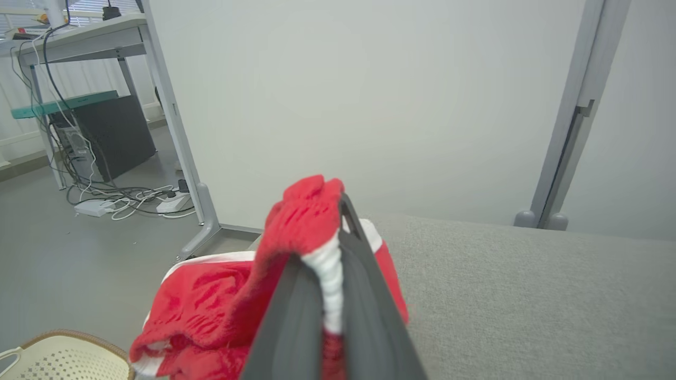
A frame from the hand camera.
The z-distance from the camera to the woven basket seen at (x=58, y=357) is 456mm.
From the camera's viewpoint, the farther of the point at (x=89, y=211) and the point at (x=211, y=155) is the point at (x=89, y=211).
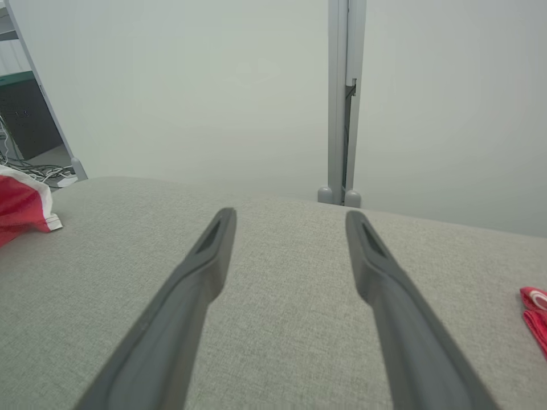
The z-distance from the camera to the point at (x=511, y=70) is 428mm.
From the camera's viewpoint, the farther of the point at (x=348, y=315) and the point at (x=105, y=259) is the point at (x=105, y=259).
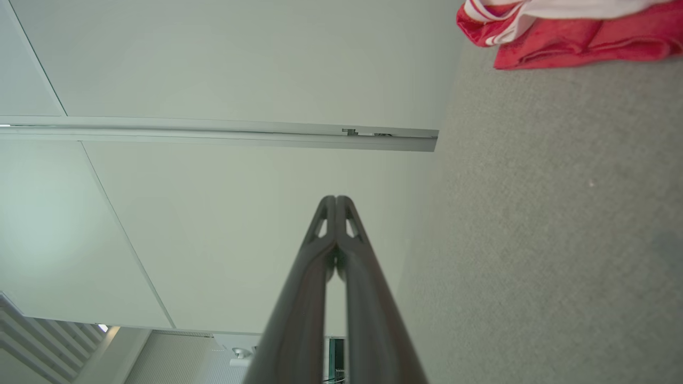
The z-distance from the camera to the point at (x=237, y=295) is 1104mm.
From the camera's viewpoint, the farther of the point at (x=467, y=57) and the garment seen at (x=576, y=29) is the point at (x=467, y=57).
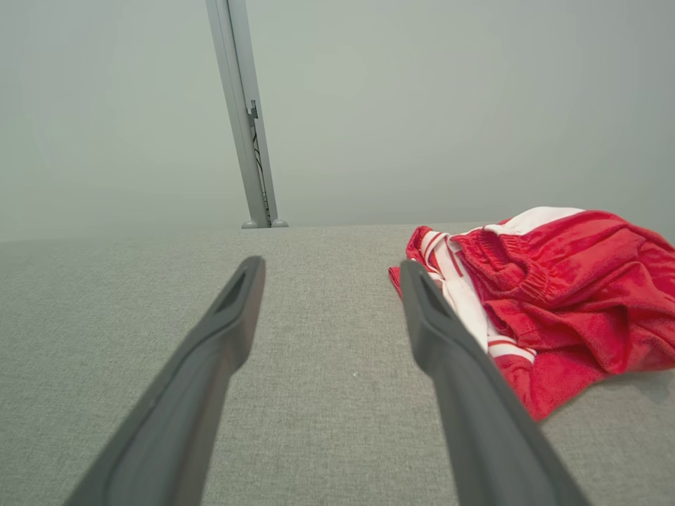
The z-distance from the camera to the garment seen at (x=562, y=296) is 235mm.
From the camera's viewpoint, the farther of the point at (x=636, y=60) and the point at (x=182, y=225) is the point at (x=182, y=225).
